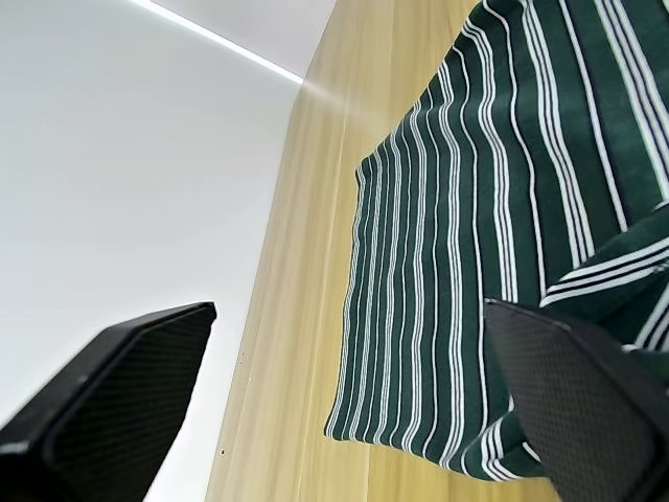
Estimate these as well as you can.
Question: How far apart, point to point, are the shirt located at x=501, y=210 and the point at x=605, y=75 (centimetres)?
Answer: Best guess: 7.1 cm.

Question: How far apart, point to point, are the point at x=629, y=51 and the point at x=181, y=214 (centimetres)?
Answer: Best guess: 72.9 cm.

Question: How far apart, point to point, are the point at x=262, y=332 and the point at x=27, y=100 (centimetres)?
Answer: Best guess: 63.9 cm.

Question: How far apart, point to point, are the point at x=51, y=234 and the point at x=306, y=186 (centimetres)?
Answer: Best guess: 47.3 cm.

Question: How far away does the shirt located at x=501, y=210 sit from the point where this was shot (centimetres)?
Answer: It's about 17.3 cm away.

Question: What's the camera depth reading for the point at x=27, y=100 (centimetres)?
Answer: 59.5 cm, roughly.

